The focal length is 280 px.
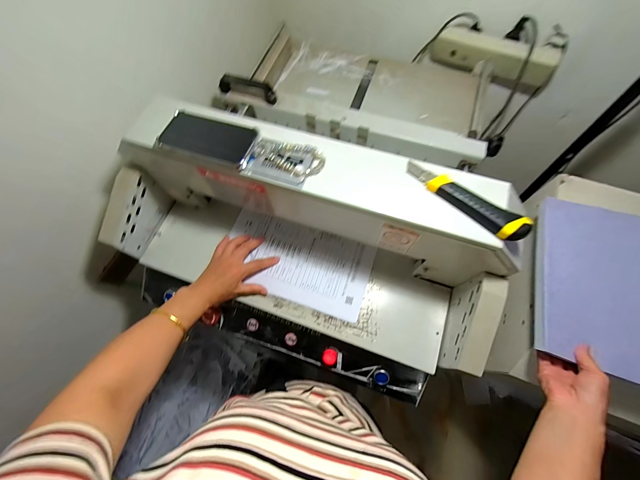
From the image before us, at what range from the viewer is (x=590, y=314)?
0.464m

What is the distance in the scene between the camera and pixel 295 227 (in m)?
0.592

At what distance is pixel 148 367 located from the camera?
0.361 metres

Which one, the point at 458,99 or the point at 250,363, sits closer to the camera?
the point at 458,99

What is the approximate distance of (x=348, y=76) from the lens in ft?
2.475

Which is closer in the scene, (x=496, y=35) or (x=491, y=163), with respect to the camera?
(x=496, y=35)

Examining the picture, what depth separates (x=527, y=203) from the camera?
711 mm

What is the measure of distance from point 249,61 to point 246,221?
0.431 metres

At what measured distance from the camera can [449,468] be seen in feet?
3.602

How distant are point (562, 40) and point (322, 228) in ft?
2.360

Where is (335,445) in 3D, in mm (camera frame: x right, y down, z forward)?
(14, 185, 254)

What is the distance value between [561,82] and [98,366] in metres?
1.164

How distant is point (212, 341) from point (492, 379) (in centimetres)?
120.1

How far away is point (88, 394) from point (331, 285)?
1.210 ft

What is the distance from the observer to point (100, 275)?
2.401 feet

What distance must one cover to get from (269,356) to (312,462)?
37.33 inches

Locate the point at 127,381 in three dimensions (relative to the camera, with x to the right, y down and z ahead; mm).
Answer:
(-226, 166, 333)

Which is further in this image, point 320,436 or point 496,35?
point 496,35

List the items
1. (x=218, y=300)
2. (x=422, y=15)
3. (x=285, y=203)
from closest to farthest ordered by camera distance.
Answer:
1. (x=218, y=300)
2. (x=285, y=203)
3. (x=422, y=15)

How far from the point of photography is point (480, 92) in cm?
67.9

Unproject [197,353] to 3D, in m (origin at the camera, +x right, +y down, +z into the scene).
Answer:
(-0.477, 0.440, 1.100)

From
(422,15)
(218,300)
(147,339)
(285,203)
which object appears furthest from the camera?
(422,15)

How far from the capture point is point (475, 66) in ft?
2.444
